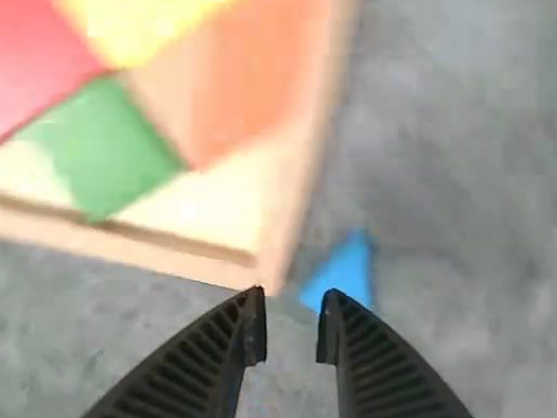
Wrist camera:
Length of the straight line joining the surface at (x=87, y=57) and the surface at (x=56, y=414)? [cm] About 14.5 centimeters.
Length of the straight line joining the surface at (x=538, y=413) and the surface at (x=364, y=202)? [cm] About 13.2 centimeters.
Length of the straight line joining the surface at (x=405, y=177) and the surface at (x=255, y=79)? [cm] About 6.3 centimeters.
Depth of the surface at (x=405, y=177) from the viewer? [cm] About 17.4 centimeters.
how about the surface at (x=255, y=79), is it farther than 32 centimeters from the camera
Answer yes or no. No.
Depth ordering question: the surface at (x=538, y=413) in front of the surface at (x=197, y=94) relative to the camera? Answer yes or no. No.
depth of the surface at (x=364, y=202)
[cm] About 17.7 centimeters.
